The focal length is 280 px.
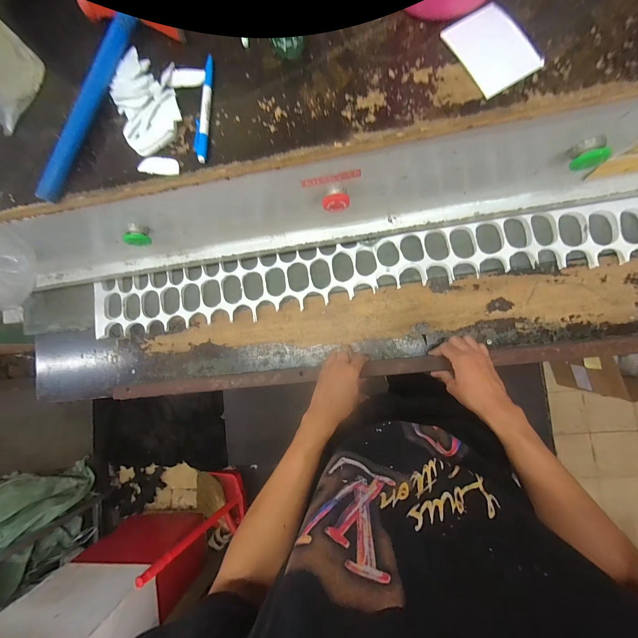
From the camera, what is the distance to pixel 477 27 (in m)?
0.290

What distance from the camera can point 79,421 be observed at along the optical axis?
1.746 m

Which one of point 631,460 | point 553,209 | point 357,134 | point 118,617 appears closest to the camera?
point 357,134

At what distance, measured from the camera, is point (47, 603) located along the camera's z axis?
3.583ft

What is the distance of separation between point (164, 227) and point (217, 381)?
1.095 feet

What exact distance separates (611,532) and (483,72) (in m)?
0.522

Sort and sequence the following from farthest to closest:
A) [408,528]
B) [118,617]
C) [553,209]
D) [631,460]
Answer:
[631,460], [118,617], [553,209], [408,528]

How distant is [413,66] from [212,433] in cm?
179.4

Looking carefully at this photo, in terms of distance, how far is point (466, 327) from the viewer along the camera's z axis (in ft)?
1.747

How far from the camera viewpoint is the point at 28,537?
1.432m

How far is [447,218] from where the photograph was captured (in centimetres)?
48.7

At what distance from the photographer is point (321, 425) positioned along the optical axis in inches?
17.25

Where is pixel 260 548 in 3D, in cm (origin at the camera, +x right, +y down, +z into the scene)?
(-7.4, 29.3, 35.6)

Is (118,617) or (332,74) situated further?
(118,617)

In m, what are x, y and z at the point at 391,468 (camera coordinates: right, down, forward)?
(0.088, 0.181, 0.338)

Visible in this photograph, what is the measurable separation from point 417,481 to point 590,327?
1.456 ft

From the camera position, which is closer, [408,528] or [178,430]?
[408,528]

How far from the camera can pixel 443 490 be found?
295mm

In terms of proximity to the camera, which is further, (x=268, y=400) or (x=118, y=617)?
(x=268, y=400)

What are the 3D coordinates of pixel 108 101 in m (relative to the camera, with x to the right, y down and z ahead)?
(-0.262, -0.272, 0.348)

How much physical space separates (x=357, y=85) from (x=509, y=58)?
0.498ft

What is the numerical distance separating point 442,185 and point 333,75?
31.2 cm

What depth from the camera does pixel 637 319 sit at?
485 mm
